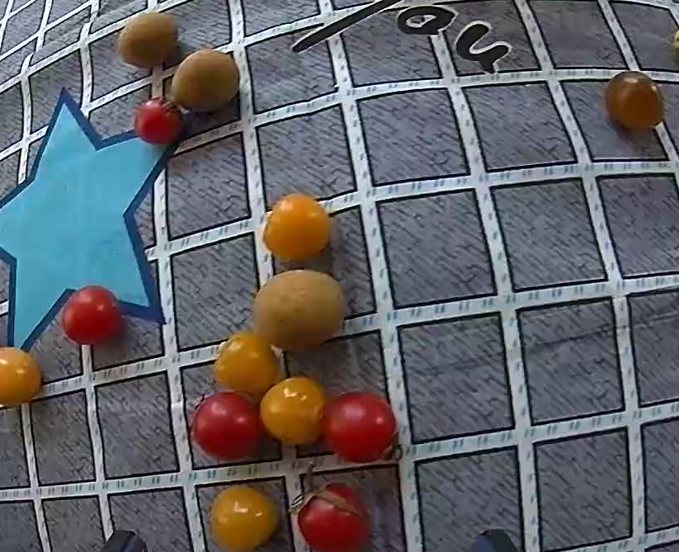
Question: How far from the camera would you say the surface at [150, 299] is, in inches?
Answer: Approximately 7.2 in.

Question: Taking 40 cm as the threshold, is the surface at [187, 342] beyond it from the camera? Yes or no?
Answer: no

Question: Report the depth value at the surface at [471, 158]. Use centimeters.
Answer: The camera is 17.2 cm from the surface at [471, 158].

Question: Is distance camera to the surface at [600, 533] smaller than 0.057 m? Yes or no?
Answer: no

